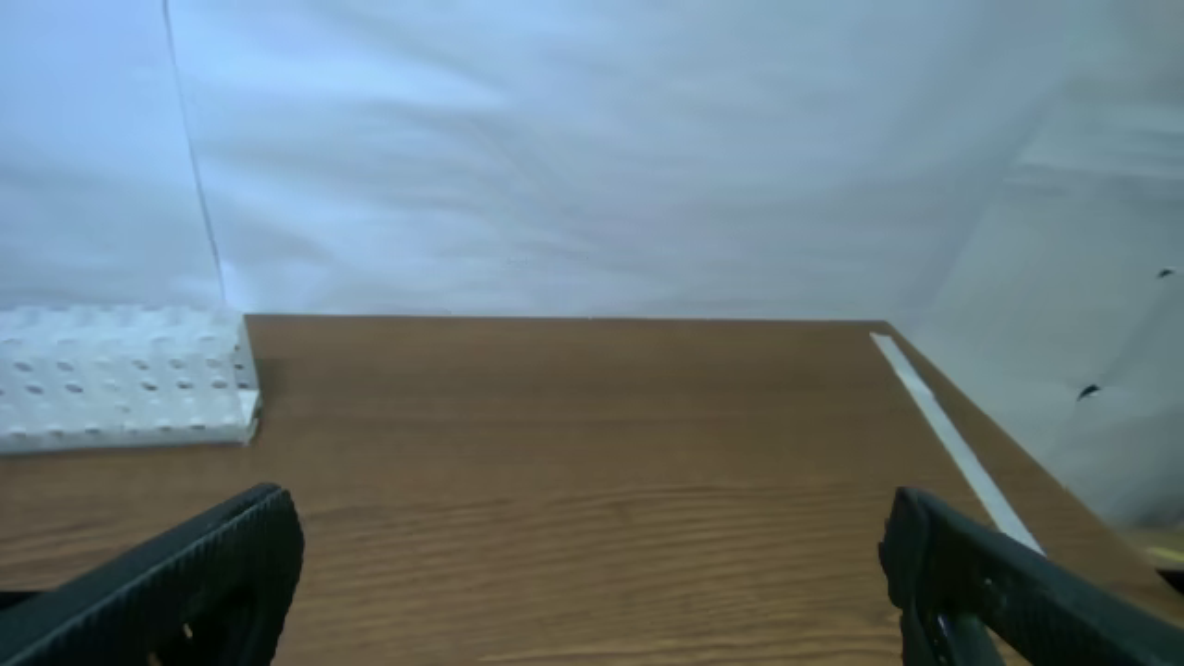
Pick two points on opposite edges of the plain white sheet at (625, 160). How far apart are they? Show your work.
Actual size ≈ 83.3 cm
Opposite edges: (198, 160), (1011, 160)
Apparent size = 1011 − 198 = 813 px
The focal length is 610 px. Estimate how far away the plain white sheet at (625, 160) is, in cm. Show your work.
Depth = focal length × actual size ÷ apparent size = 610 × 83.3 ÷ 813 = 62.5 cm
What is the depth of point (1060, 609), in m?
0.06
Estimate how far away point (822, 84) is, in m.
0.59
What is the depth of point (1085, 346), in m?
0.88
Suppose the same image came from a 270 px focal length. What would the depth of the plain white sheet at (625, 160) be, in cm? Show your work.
Depth = focal length × actual size ÷ apparent size = 270 × 83.3 ÷ 813 = 27.7 cm
